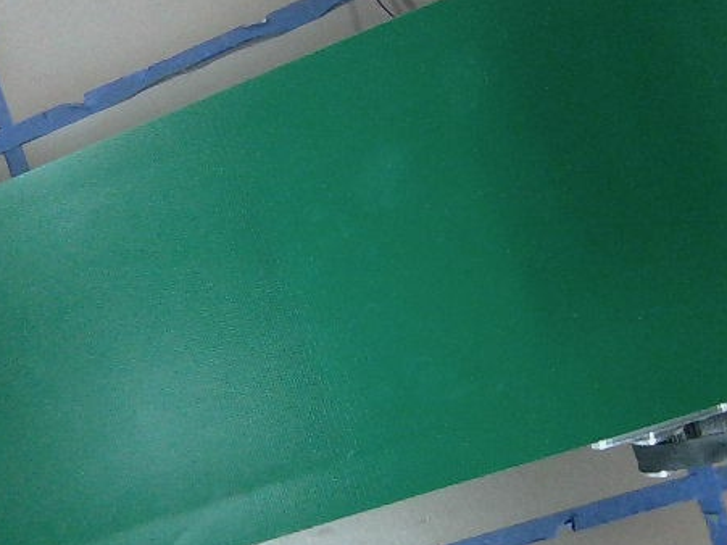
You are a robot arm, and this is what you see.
Compute the depth of point (x=461, y=58) in camera coordinates.
1) 238 millimetres
2) 482 millimetres
1
Compute the depth of point (x=44, y=78) in camera coordinates.
1) 91 millimetres
2) 47 millimetres
3) 177 millimetres
4) 342 millimetres
4
Compute the depth of point (x=382, y=312) in camera coordinates.
1) 246 millimetres
2) 117 millimetres
1
Compute the depth of point (x=155, y=450) in camera coordinates.
1) 146 millimetres
2) 264 millimetres
2
Compute the depth of point (x=311, y=63) in camera coordinates.
1) 247 millimetres
2) 88 millimetres
3) 148 millimetres
1
